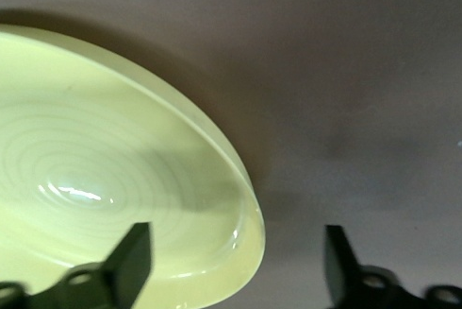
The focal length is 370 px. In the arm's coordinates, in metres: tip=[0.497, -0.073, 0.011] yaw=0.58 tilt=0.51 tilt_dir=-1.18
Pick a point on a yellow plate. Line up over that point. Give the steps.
Yellow plate: pixel (74, 180)
Going straight down, the gripper lands at: (243, 221)
Offset right in the picture ≈ -0.081 m
Offset up in the picture ≈ 0.016 m
Picture right, in the arm's axes = (cos(yaw), sin(yaw)) = (cos(0.58), sin(0.58)) = (0.836, 0.548)
Picture up, in the arm's axes = (-sin(yaw), cos(yaw)) = (-0.548, 0.836)
Move = offset right * picture right + offset up * picture up = -0.081 * (0.836, 0.548) + 0.016 * (-0.548, 0.836) = (-0.076, -0.031) m
Target = tip + move = (0.497, -0.073) + (-0.076, -0.031) = (0.421, -0.104) m
Length of the move = sqrt((-0.076)^2 + (-0.031)^2) = 0.082 m
Lined up before the move (within 0.02 m)? 0.082 >= 0.02, so no
